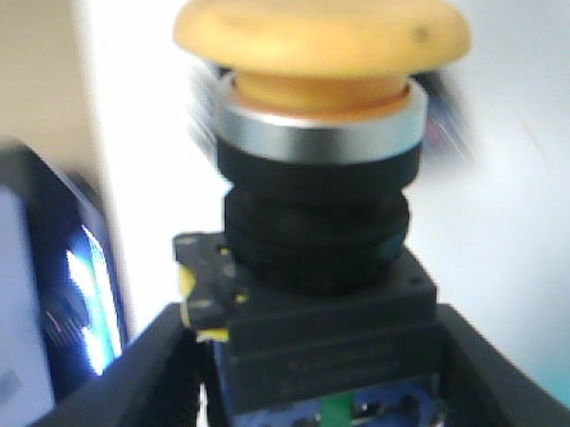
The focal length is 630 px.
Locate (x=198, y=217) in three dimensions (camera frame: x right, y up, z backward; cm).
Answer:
(-4.7, -0.2, -34.7)

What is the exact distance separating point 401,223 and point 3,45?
126.5 cm

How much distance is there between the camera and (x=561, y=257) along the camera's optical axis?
0.339 m

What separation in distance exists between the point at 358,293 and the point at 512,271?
10.39 inches

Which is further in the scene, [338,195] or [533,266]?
[533,266]

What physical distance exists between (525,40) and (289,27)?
0.322m

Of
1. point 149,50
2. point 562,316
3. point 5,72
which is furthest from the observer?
point 5,72

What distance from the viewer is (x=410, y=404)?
3.14 inches

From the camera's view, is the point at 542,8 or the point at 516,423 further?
the point at 542,8

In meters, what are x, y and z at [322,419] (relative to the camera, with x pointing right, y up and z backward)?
(0.006, -0.034, -0.104)

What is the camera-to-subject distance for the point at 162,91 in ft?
1.181

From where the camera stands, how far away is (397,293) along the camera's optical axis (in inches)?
3.93

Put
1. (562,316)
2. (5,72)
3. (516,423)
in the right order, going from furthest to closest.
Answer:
(5,72), (562,316), (516,423)

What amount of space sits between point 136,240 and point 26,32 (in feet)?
3.312

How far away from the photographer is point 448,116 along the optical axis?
35.6 cm

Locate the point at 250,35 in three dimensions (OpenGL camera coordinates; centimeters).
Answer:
(-0.5, 2.4, -8.4)

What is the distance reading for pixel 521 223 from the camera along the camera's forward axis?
0.344 meters

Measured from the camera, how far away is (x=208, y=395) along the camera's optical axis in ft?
0.271

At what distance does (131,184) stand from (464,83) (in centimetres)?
19.6

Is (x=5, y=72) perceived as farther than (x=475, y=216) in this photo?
Yes

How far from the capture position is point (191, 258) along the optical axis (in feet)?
0.354

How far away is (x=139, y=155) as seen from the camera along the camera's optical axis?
35.4 centimetres

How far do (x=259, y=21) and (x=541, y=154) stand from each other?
304mm
